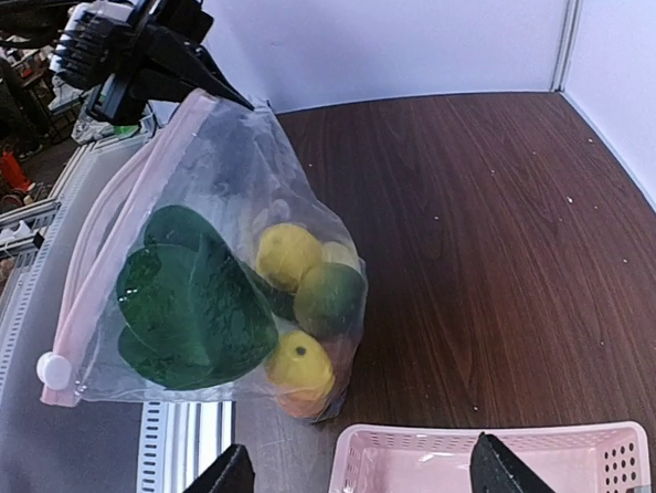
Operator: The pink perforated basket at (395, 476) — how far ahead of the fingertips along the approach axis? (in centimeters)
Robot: 16.0 cm
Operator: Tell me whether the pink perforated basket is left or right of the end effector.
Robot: right
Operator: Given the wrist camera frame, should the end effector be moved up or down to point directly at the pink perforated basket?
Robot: down
